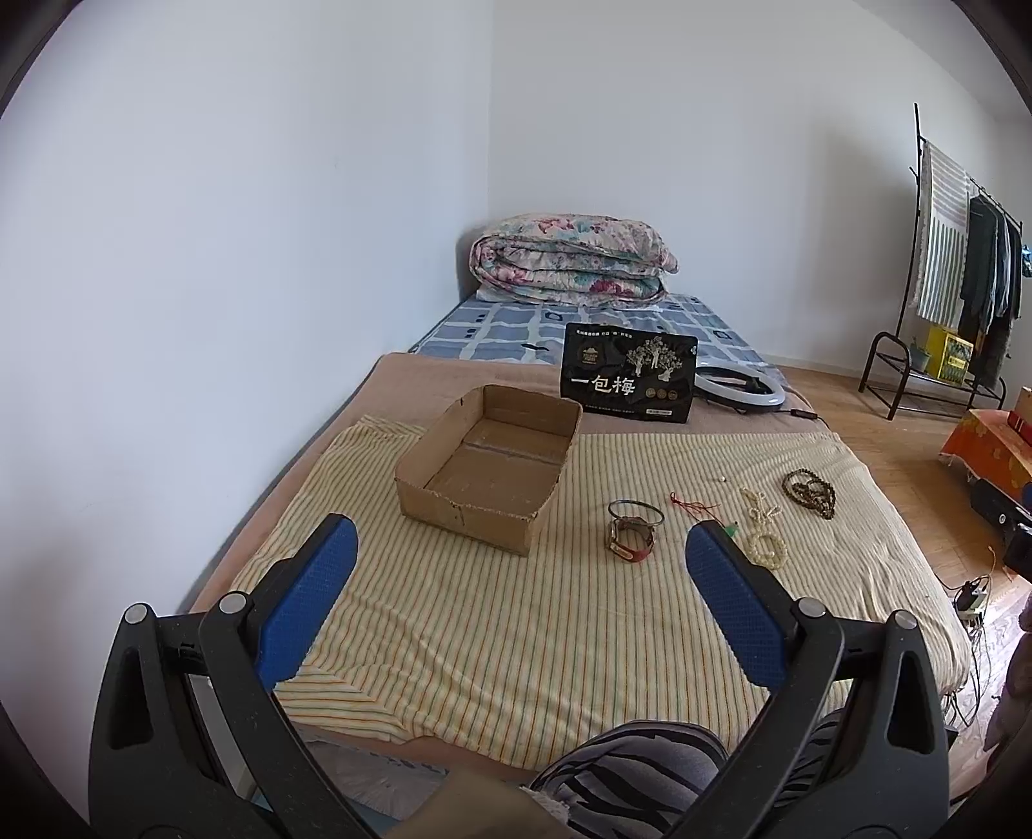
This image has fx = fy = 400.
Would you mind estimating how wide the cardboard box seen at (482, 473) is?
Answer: Around 7.3 inches across.
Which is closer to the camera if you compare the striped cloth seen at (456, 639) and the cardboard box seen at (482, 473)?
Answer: That would be the striped cloth.
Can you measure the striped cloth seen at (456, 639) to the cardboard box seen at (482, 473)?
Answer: About 9.6 inches, straight-line.
